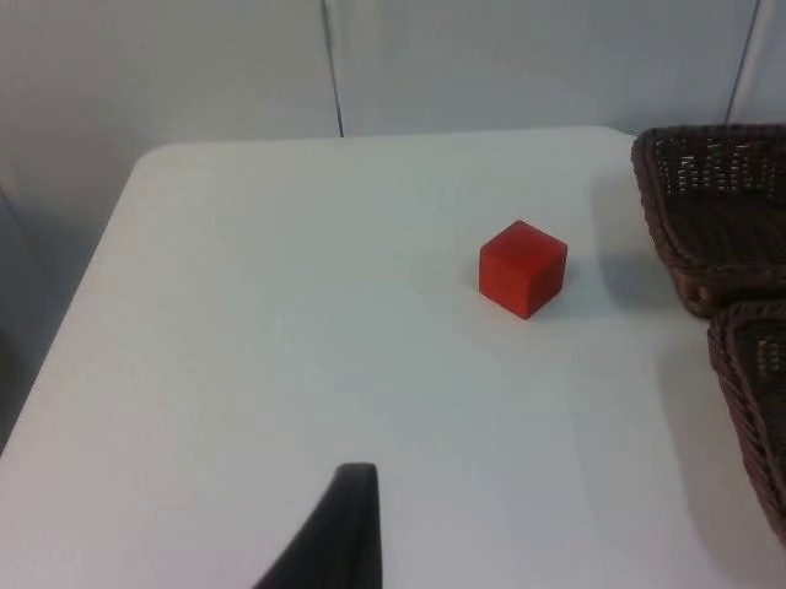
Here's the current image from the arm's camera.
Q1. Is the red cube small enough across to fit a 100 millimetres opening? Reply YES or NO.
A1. YES

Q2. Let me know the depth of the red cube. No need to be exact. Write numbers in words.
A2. five hundred sixty-seven millimetres

